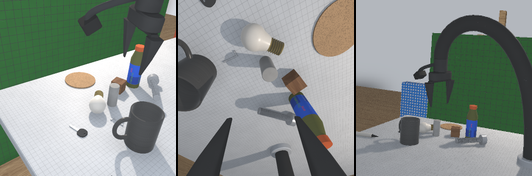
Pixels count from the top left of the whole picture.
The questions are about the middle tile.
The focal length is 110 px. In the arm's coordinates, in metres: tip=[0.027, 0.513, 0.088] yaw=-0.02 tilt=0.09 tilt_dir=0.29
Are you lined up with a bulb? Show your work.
Bulb: at (260, 40)
Going straight down, the gripper lands at: (257, 73)
Offset right in the picture ≈ 0.005 m
Offset up in the picture ≈ 0.079 m
Picture right, in the arm's axes = (cos(yaw), sin(yaw)) = (cos(-0.02), sin(-0.02)) = (1.000, -0.020)
Picture up, in the arm's axes = (-sin(yaw), cos(yaw)) = (0.020, 1.000)
Move = offset right * picture right + offset up * picture up = 0.005 * (1.000, -0.020) + 0.079 * (0.020, 1.000) = (0.007, 0.079) m
New position = tip + move = (0.027, 0.513) + (0.007, 0.079) = (0.034, 0.592) m
Length of the move = sqrt(0.007^2 + 0.079^2) = 0.079 m
Lined up (within 0.02 m)? 0.079 >= 0.02, so no
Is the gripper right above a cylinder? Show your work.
Cylinder: at (267, 69)
Going straight down, the gripper lands at: (257, 73)
Offset right in the picture ≈ 0.015 m
Offset up in the picture ≈ 0.037 m
Picture right, in the arm's axes = (cos(yaw), sin(yaw)) = (cos(-0.02), sin(-0.02)) = (1.000, -0.020)
Picture up, in the arm's axes = (-sin(yaw), cos(yaw)) = (0.020, 1.000)
Move = offset right * picture right + offset up * picture up = 0.015 * (1.000, -0.020) + 0.037 * (0.020, 1.000) = (0.016, 0.037) m
New position = tip + move = (0.027, 0.513) + (0.016, 0.037) = (0.043, 0.550) m
Length of the move = sqrt(0.016^2 + 0.037^2) = 0.040 m
Lined up (within 0.02 m)? 0.040 >= 0.02, so no
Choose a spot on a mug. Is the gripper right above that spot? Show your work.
Mug: at (179, 88)
Going straight down, the gripper lands at: (257, 73)
Offset right in the picture ≈ -0.153 m
Offset up in the picture ≈ 0.001 m
Picture right, in the arm's axes = (cos(yaw), sin(yaw)) = (cos(-0.02), sin(-0.02)) = (1.000, -0.020)
Picture up, in the arm's axes = (-sin(yaw), cos(yaw)) = (0.020, 1.000)
Move = offset right * picture right + offset up * picture up = -0.153 * (1.000, -0.020) + 0.001 * (0.020, 1.000) = (-0.153, 0.004) m
New position = tip + move = (0.027, 0.513) + (-0.153, 0.004) = (-0.126, 0.517) m
Length of the move = sqrt((-0.153)^2 + 0.004^2) = 0.153 m
Lined up (within 0.02 m)? 0.153 >= 0.02, so no
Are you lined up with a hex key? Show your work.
Hex key: at (231, 57)
Going straight down, the gripper lands at: (257, 73)
Offset right in the picture ≈ -0.052 m
Offset up in the picture ≈ 0.042 m
Picture right, in the arm's axes = (cos(yaw), sin(yaw)) = (cos(-0.02), sin(-0.02)) = (1.000, -0.020)
Picture up, in the arm's axes = (-sin(yaw), cos(yaw)) = (0.020, 1.000)
Move = offset right * picture right + offset up * picture up = -0.052 * (1.000, -0.020) + 0.042 * (0.020, 1.000) = (-0.051, 0.043) m
New position = tip + move = (0.027, 0.513) + (-0.051, 0.043) = (-0.024, 0.556) m
Length of the move = sqrt((-0.051)^2 + 0.043^2) = 0.067 m
Lined up (within 0.02 m)? 0.067 >= 0.02, so no
